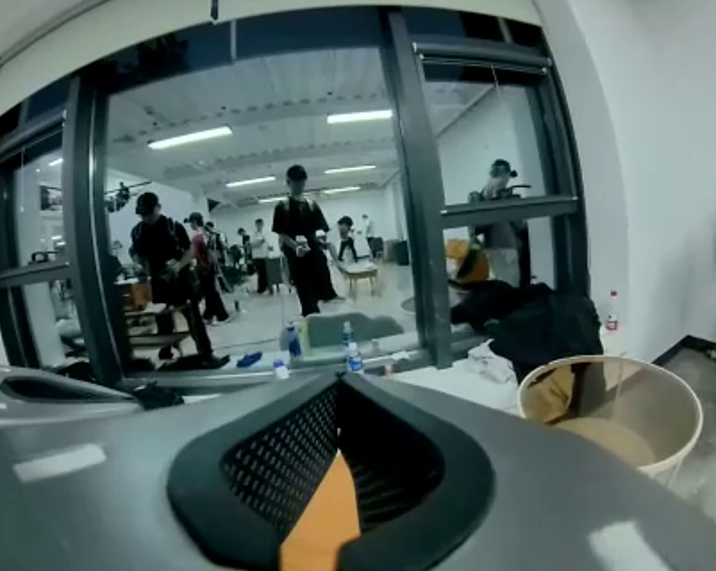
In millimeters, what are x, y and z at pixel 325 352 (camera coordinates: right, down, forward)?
(-175, 372, 1481)

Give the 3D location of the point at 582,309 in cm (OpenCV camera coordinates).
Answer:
(98.1, 13.2, 100.7)

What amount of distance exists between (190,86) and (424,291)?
3107 mm

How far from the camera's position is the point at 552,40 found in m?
0.918

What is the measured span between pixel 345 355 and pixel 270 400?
4.257 ft

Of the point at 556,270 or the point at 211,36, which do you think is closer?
the point at 211,36

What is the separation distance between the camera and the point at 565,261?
4.442 ft

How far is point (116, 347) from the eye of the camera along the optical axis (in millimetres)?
1130

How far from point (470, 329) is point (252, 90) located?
10.640 ft

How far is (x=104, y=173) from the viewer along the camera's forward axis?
1.021 m

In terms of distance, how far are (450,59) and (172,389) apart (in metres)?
2.014

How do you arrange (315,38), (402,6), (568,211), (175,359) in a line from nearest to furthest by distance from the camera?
(402,6), (315,38), (568,211), (175,359)

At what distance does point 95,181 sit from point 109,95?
1.813 ft

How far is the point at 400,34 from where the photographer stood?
0.901 metres

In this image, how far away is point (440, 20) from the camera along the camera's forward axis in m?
0.923

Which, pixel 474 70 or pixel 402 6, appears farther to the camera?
pixel 474 70

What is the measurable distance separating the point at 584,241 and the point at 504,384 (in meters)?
0.899

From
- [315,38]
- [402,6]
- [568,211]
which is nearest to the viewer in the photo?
[402,6]

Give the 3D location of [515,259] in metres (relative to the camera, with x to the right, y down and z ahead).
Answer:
(1.388, -0.200, 2.206)

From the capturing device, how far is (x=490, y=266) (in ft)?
7.916

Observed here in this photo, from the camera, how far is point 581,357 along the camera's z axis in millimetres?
913

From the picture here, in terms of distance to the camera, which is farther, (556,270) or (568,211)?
(556,270)

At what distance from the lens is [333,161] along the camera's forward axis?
5010 millimetres
